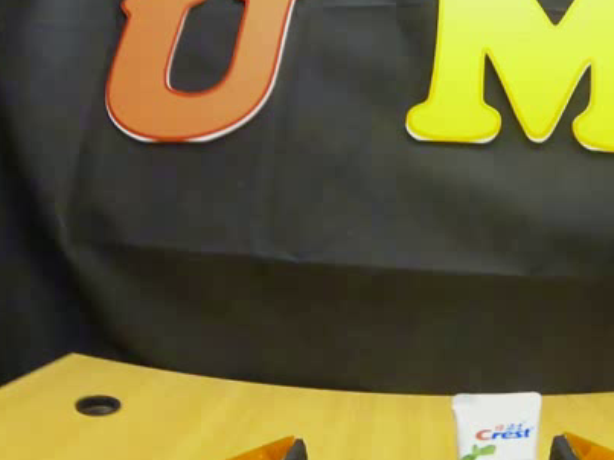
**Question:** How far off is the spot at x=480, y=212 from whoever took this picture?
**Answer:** Somewhere near 19.9 inches.

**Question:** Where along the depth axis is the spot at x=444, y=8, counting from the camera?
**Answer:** Maybe 20.6 inches.

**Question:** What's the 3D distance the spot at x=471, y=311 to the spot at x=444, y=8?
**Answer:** ~16.4 inches

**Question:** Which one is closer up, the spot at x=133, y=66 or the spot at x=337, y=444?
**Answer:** The spot at x=337, y=444 is nearer.

